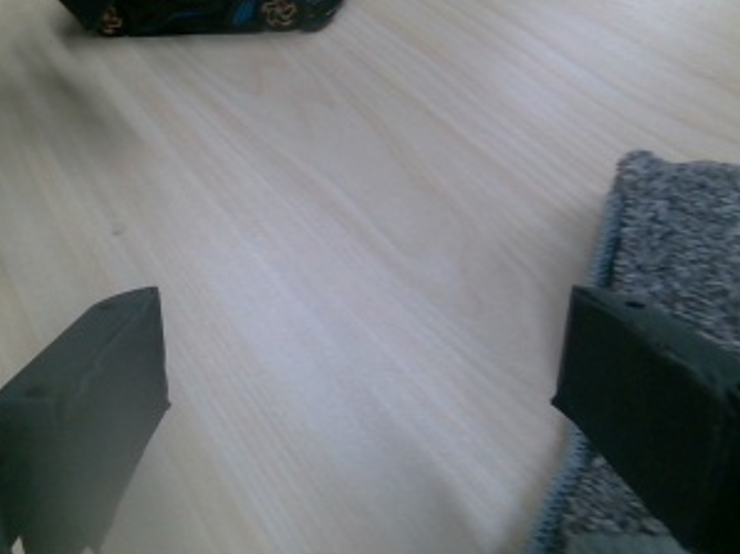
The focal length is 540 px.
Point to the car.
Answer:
(201,11)

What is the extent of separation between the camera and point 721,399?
0.071 m

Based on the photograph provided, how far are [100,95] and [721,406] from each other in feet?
0.873

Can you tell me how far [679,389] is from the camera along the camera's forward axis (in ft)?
0.253

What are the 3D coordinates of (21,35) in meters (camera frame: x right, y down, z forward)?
(-0.188, -0.130, 0.272)

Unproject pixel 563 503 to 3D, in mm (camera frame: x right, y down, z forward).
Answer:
(46, 55, 135)

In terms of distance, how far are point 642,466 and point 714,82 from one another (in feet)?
0.778

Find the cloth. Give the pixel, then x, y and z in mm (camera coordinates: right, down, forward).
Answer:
(721,253), at (96, -6, 158)

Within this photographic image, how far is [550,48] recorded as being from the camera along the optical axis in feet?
0.887

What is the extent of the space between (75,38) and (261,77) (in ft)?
0.361

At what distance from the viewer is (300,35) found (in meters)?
0.274

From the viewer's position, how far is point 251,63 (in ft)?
0.855

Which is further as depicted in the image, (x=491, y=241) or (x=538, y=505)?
(x=491, y=241)

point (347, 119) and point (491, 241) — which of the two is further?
point (347, 119)

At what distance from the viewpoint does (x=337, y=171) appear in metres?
0.221

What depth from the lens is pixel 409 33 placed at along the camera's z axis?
0.276 metres

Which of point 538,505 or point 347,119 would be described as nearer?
point 538,505

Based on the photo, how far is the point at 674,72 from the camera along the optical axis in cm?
26.1
